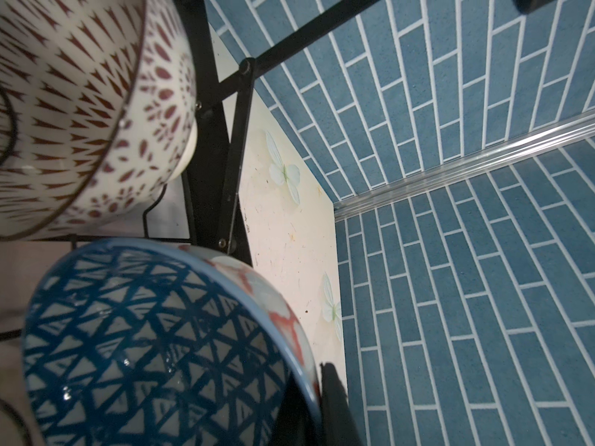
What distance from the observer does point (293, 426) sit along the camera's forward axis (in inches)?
2.49

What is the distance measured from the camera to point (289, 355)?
0.061 m

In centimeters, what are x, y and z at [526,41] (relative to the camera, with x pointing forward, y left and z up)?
(36.5, -33.9, 25.2)

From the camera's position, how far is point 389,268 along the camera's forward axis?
1.739 feet

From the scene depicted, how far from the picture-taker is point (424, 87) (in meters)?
0.422

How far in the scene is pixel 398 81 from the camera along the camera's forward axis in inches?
16.40

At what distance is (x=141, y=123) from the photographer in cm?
7.8

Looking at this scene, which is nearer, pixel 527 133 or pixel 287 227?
pixel 287 227

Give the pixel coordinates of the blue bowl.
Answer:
(147, 340)

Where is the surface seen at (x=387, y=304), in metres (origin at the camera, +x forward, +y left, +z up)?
(0.496, -0.185, -0.155)

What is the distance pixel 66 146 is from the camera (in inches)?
5.39

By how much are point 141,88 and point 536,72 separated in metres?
0.572

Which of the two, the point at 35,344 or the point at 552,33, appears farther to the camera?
the point at 552,33

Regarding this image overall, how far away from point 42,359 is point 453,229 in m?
0.576

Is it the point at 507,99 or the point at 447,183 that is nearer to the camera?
the point at 507,99

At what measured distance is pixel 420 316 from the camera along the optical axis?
45.3 centimetres

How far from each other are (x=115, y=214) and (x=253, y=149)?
26.5 cm

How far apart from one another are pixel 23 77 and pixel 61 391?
13.3cm
